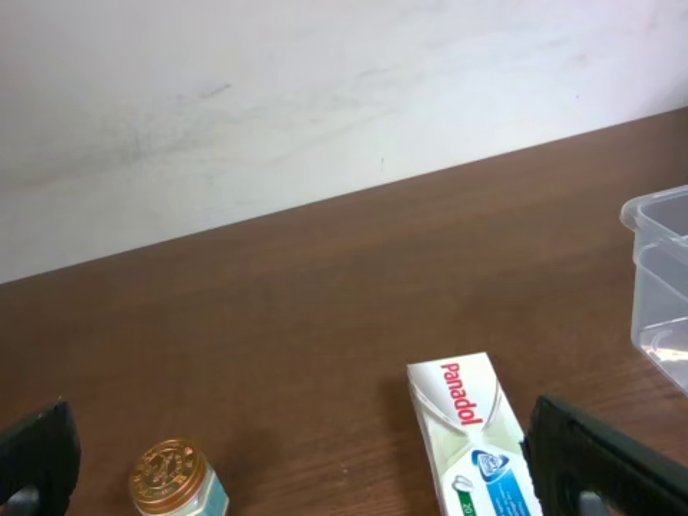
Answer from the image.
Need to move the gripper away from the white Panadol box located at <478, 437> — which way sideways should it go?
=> Left
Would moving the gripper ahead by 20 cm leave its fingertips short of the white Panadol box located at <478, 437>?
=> Nope
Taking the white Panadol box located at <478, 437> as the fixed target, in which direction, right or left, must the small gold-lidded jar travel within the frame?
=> Right
